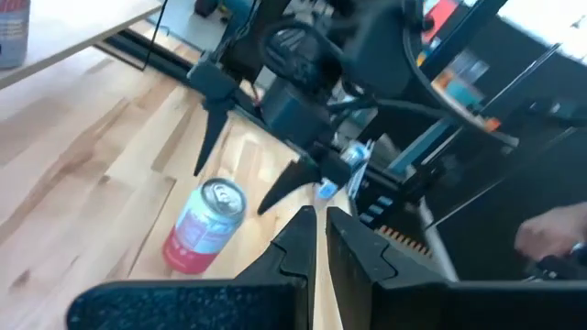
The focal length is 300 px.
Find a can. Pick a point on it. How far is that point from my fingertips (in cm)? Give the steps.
Where the fingertips would meet: at (323, 219), depth ≈ 11.0 cm
Can: at (211, 219), depth ≈ 30.6 cm
Forward = object depth - fingertip depth = 30.6 - 11.0 = 19.6 cm
Right of the fingertips ≈ -9.7 cm
Down from the fingertips ≈ 3.4 cm
Distance = √(forward² + right² + down²) = √(19.6² + (-9.7)² + 3.4²) = 22.1 cm
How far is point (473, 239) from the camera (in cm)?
236.6
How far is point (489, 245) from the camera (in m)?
2.240
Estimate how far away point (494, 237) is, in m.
2.219
